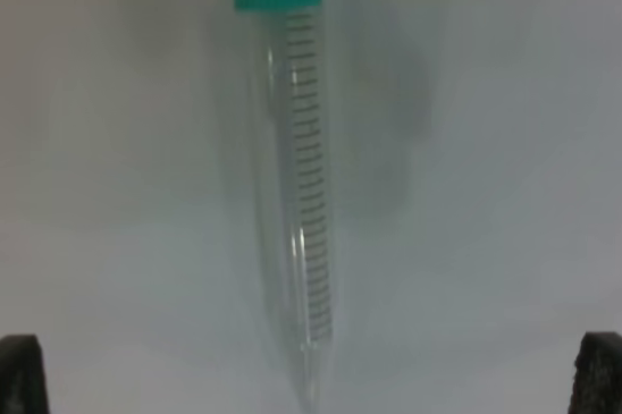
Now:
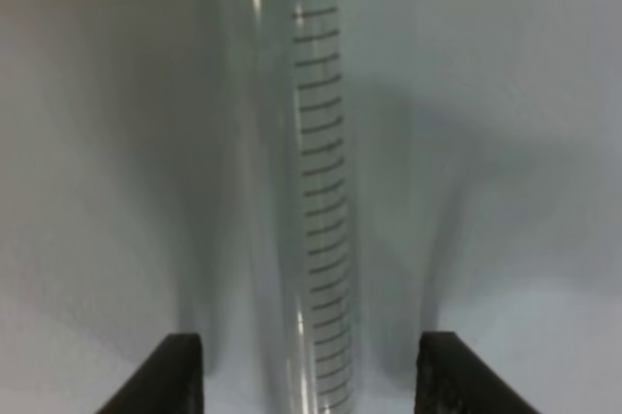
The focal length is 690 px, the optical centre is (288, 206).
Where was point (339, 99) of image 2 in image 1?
[316, 94]
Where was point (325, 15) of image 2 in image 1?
[306, 44]
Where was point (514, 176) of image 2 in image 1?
[427, 140]
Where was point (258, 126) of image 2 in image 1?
[265, 110]
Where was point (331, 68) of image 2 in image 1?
[311, 75]
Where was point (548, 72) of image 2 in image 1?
[443, 74]
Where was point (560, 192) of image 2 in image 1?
[456, 150]
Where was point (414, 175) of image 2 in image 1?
[364, 140]
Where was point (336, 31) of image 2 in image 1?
[313, 53]
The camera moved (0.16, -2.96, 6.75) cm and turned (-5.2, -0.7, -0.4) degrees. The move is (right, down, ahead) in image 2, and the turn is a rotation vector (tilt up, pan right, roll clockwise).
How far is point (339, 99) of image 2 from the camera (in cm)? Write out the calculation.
Match in image 1: (316, 94)
Lens distortion: small
Without the rotation = (316, 94) rotated by (5.2, 0.7, 0.4) degrees = (326, 29)
Disparity in y = 29 − 99 = -70 px
Pixels from centre = 29 − 206 = -177 px
Depth = (focal length × move down − pixels from centre × move ahead) / disparity = (690 × (-2.96) − (-177) × 6.75) / (-70) = (-2042.4 − (-1194.75)) / (-70) = -847.65 / (-70) = 12.1 cm
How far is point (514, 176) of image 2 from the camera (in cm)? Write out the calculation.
Match in image 1: (427, 140)
Lens distortion: small
Without the rotation = (427, 140) rotated by (5.2, 0.7, 0.4) degrees = (438, 77)
Disparity in y = 77 − 176 = -99 px
Pixels from centre = 77 − 206 = -129 px
Depth = (focal length × move down − pixels from centre × move ahead) / disparity = (690 × (-2.96) − (-129) × 6.75) / (-99) = (-2042.4 − (-870.75)) / (-99) = -1171.65 / (-99) = 11.8 cm
